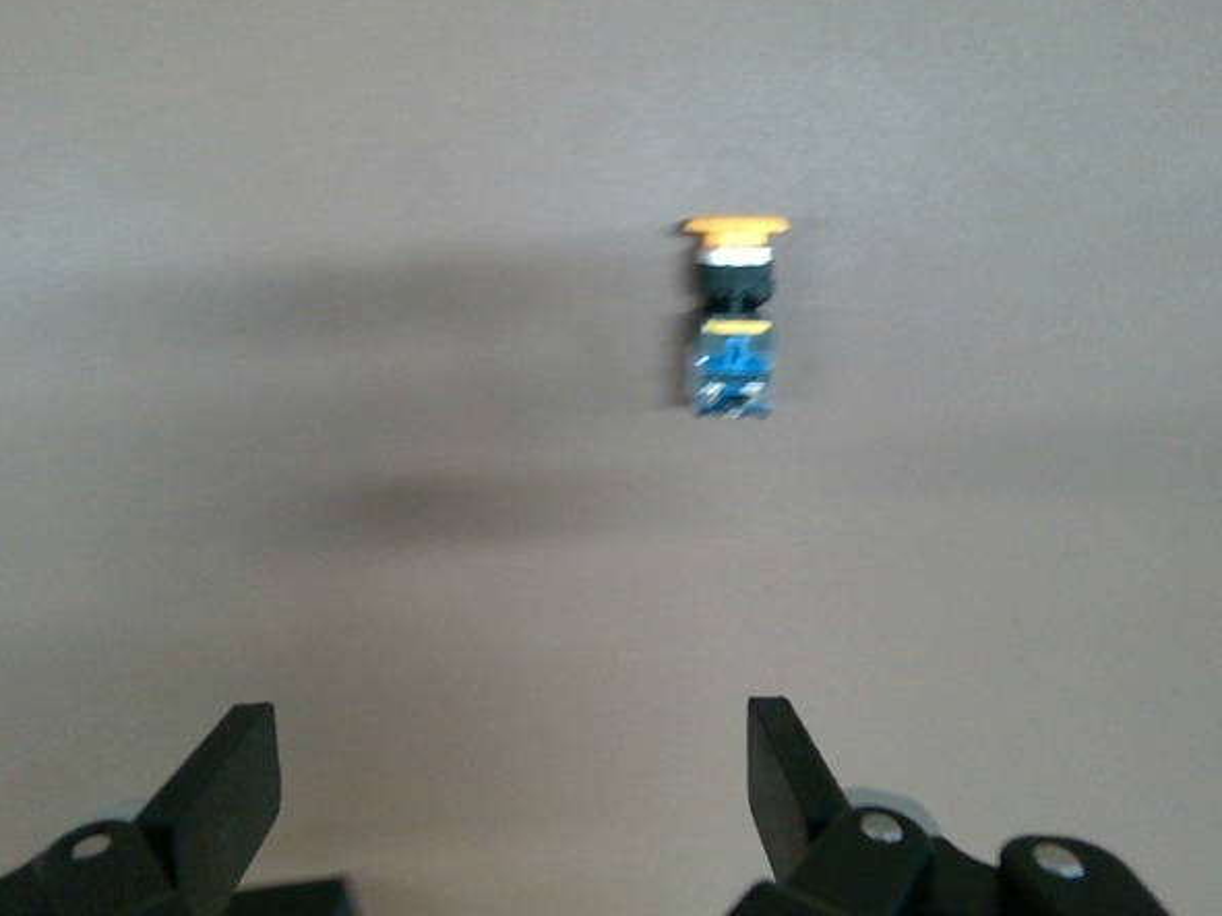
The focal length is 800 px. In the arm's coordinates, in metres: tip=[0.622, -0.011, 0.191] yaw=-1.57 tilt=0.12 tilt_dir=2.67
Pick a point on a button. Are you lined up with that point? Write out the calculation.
Button: at (735, 327)
Spot straight below the gripper: (560, 459)
Gap right in the picture: about 0.070 m
Gap up in the picture: about 0.061 m
Picture right, in the arm's axes = (cos(yaw), sin(yaw)) = (cos(-1.57), sin(-1.57)) = (0.001, -1.000)
Picture up, in the arm's axes = (-sin(yaw), cos(yaw)) = (1.000, 0.001)
Move = gap right * picture right + gap up * picture up = 0.070 * (0.001, -1.000) + 0.061 * (1.000, 0.001) = (0.061, -0.070) m
Target = tip + move = (0.622, -0.011) + (0.061, -0.070) = (0.683, -0.081) m
Distance to move = sqrt(0.061^2 + (-0.070)^2) = 0.093 m
Lined up (within 0.02 m)? 0.093 >= 0.02, so no
